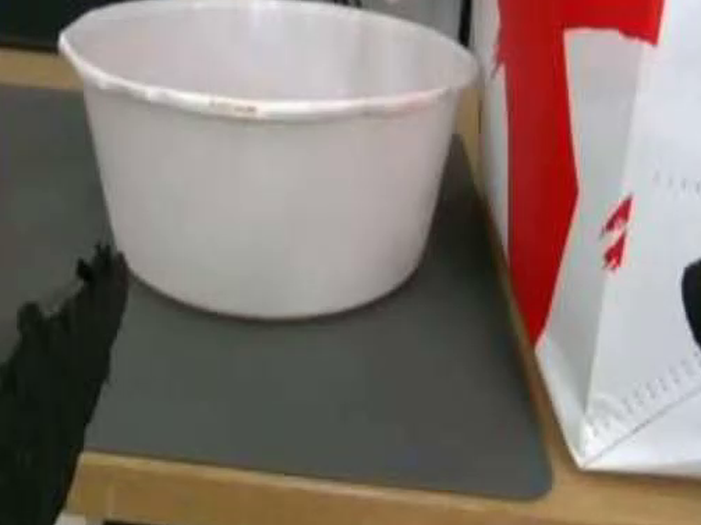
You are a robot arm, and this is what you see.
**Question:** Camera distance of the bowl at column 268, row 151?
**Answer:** The range from the camera to the bowl at column 268, row 151 is 0.306 metres.

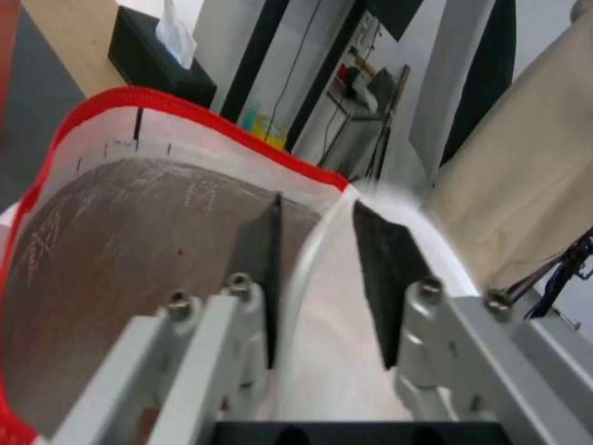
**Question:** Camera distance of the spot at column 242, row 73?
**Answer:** The range from the camera to the spot at column 242, row 73 is 0.867 metres.

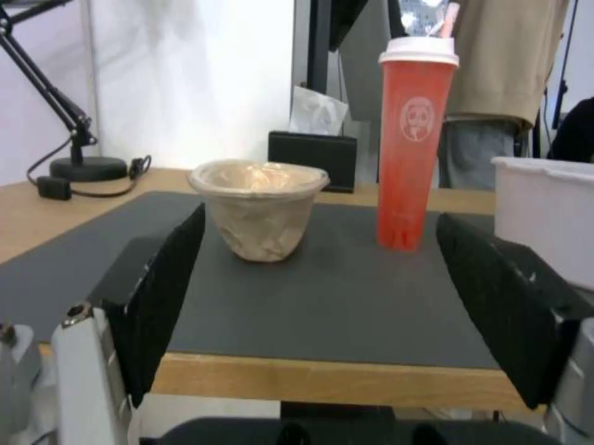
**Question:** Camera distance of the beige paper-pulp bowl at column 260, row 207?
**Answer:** The range from the camera to the beige paper-pulp bowl at column 260, row 207 is 0.272 metres.

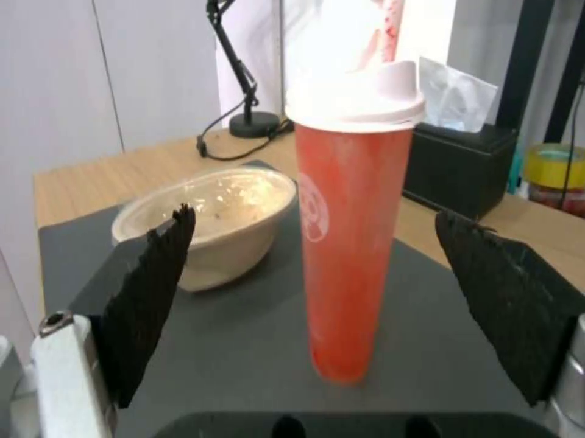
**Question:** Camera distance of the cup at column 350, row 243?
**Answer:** The range from the camera to the cup at column 350, row 243 is 0.189 metres.

